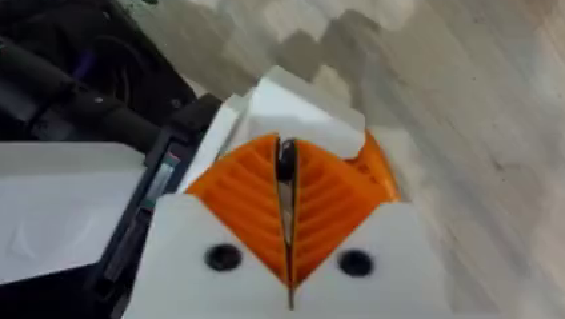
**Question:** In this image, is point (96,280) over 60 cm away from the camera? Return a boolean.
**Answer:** false

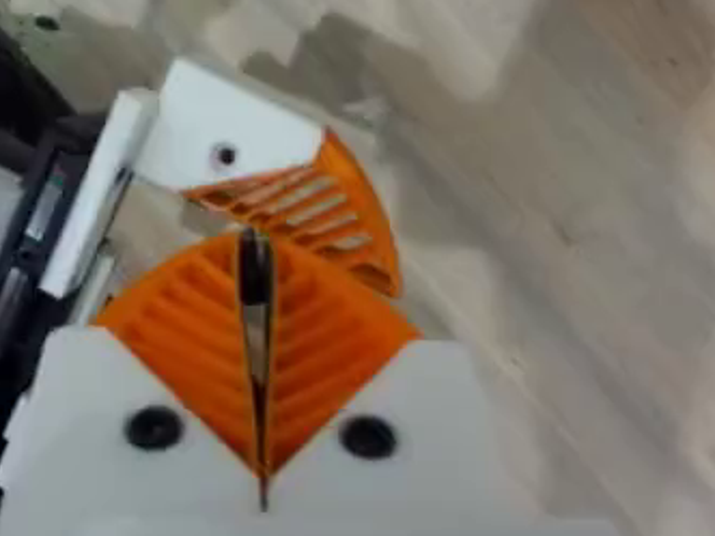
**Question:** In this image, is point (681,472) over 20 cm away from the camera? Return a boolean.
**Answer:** true

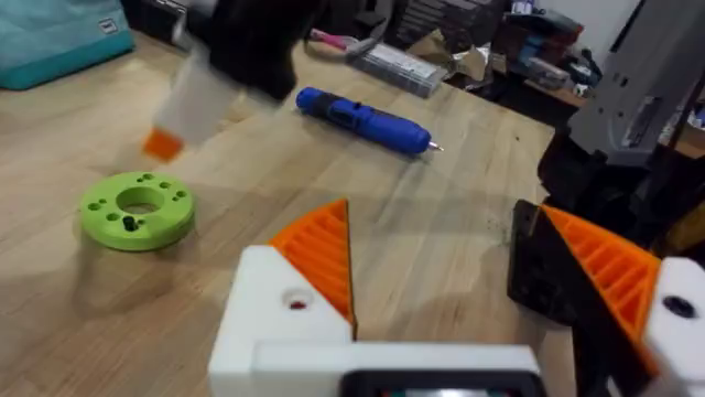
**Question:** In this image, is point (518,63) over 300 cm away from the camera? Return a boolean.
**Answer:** false

